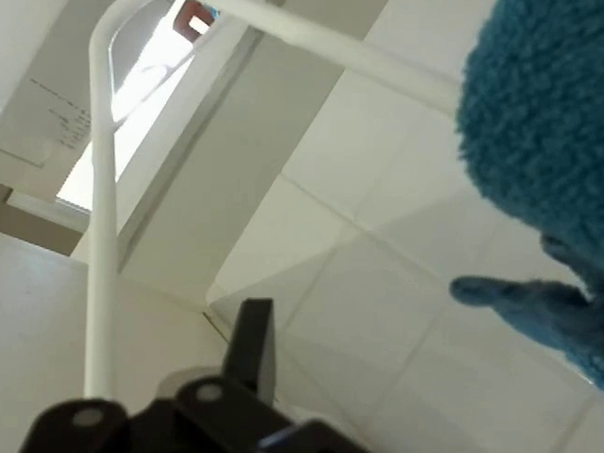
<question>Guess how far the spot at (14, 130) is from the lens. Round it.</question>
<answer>114 inches</answer>
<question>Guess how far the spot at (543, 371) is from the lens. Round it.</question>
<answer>15 inches</answer>
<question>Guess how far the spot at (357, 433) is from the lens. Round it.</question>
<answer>17 inches</answer>
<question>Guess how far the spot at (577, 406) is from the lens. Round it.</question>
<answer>14 inches</answer>
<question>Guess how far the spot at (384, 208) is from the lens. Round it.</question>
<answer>20 inches</answer>
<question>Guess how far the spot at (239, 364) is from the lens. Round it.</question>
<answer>5 inches</answer>
